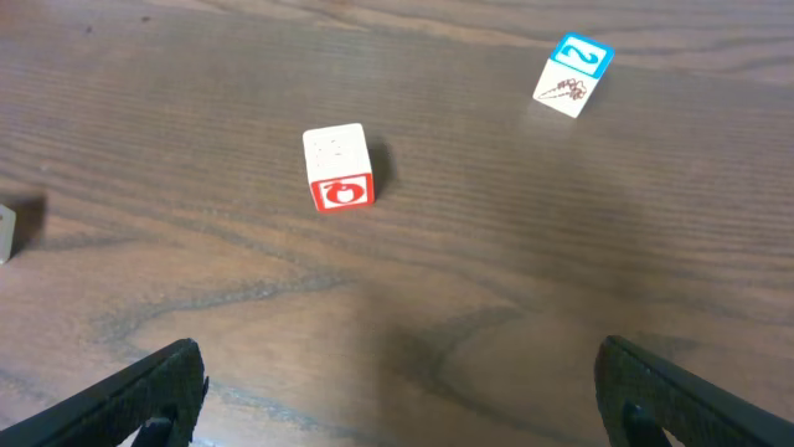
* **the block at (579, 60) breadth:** 29mm
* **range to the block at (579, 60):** 222mm
